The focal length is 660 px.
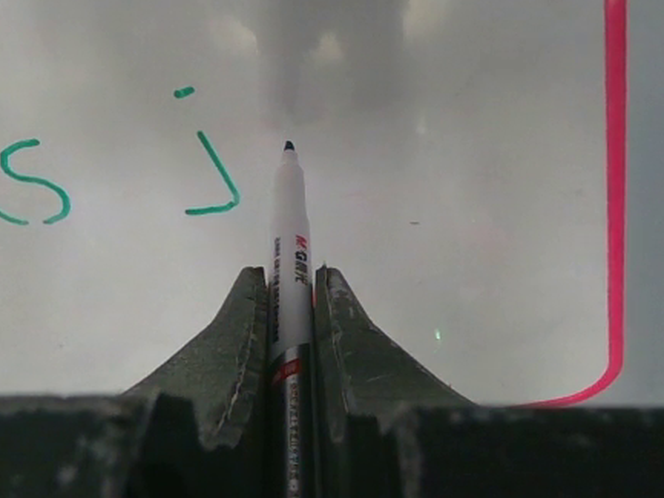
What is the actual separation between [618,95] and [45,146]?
17.4 cm

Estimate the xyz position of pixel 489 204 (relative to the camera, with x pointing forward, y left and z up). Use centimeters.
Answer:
(22.1, -5.2, 1.5)

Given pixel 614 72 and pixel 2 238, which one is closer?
pixel 614 72

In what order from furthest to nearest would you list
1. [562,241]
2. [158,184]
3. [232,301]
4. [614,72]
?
[562,241]
[158,184]
[614,72]
[232,301]

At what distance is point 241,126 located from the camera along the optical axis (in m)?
0.197

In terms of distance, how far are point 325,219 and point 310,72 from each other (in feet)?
0.181

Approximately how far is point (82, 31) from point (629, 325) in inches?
10.05

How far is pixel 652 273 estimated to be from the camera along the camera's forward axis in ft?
0.922

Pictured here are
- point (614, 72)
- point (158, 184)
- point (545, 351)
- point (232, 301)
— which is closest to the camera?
point (232, 301)

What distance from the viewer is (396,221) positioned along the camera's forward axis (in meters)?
0.224

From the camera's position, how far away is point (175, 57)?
181 millimetres

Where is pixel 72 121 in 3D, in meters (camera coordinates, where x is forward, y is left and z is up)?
(0.193, 0.078, 0.038)

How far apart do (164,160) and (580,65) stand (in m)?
0.127

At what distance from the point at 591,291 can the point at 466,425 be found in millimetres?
234

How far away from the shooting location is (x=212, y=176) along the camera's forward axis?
20.9 centimetres

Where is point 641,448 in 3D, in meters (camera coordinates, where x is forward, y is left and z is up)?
(0.035, -0.016, -0.010)

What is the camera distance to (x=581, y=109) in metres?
0.198

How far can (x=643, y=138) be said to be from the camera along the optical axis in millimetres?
229

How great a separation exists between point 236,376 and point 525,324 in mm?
196

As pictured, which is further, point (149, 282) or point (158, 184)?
point (149, 282)

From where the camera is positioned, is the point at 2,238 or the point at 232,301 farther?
the point at 2,238

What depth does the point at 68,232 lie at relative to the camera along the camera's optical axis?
0.222 metres

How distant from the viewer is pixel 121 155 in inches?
7.97
